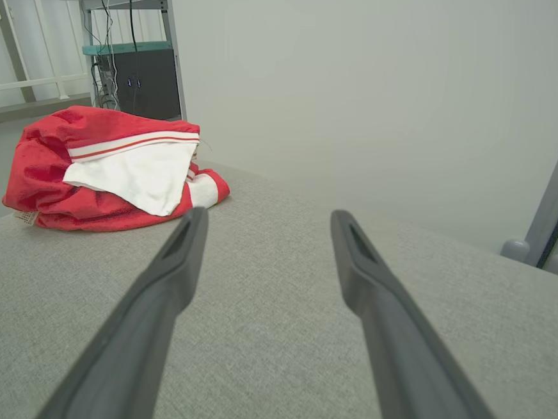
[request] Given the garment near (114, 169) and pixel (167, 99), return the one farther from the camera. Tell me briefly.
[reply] It would be pixel (167, 99).
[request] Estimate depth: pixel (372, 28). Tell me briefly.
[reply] Its depth is about 58.6cm.
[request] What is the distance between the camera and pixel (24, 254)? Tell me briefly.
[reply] Looks like 32.8cm.
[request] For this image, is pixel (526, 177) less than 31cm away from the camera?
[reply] Nope
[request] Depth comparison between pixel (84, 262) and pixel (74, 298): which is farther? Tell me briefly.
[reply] Pixel (84, 262), by depth.
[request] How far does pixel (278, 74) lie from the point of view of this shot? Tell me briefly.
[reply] Approximately 76.3cm.
